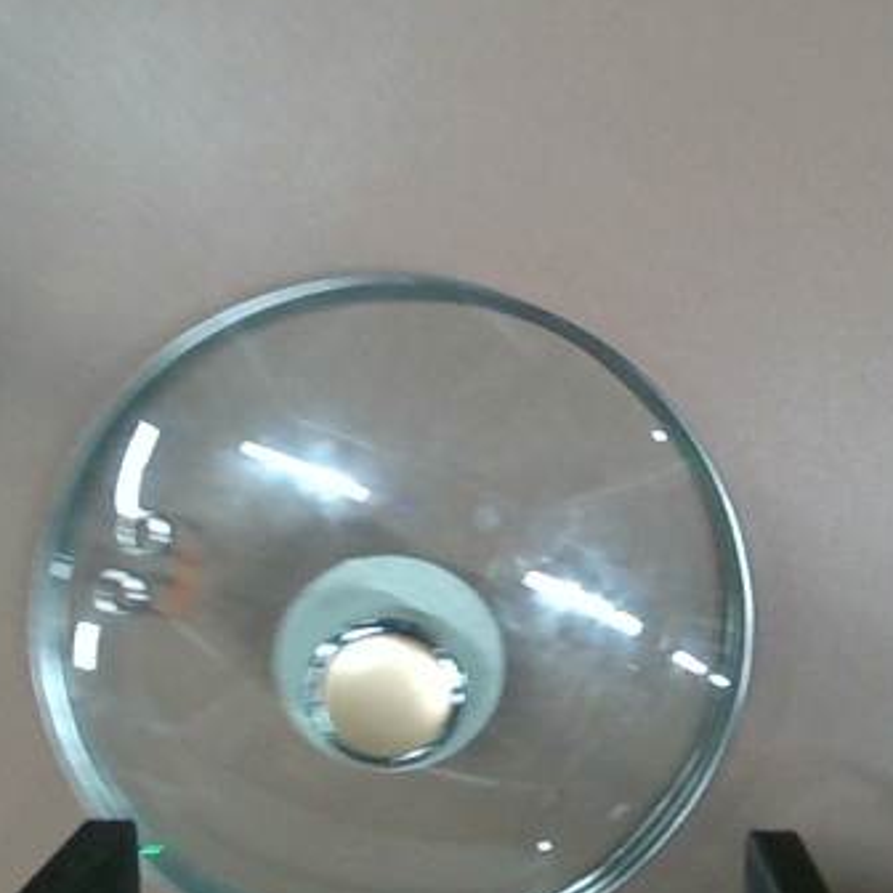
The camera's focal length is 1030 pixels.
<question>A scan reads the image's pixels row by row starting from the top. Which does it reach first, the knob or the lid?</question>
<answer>the lid</answer>
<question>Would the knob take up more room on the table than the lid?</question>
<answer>no</answer>
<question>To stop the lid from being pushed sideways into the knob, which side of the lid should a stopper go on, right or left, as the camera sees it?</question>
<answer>left</answer>
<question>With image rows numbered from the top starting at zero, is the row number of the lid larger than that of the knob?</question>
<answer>no</answer>
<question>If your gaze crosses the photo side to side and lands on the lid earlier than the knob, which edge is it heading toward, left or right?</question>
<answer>left</answer>
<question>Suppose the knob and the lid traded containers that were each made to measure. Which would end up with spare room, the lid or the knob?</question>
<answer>the knob</answer>
